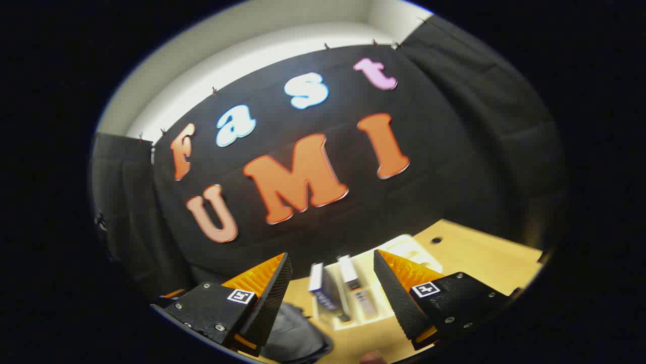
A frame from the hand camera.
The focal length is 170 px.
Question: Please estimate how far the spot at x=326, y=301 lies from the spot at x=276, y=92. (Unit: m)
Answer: Around 0.898 meters.

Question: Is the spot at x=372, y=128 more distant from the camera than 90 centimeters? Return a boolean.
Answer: false

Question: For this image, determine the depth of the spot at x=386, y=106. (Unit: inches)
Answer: Estimated at 25.9 inches.

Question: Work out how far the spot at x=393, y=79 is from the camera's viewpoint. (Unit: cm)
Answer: The camera is 64.7 centimeters from the spot at x=393, y=79.

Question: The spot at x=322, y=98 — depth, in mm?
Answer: The spot at x=322, y=98 sits about 638 millimeters away.

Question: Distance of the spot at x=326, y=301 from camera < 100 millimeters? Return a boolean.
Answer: false

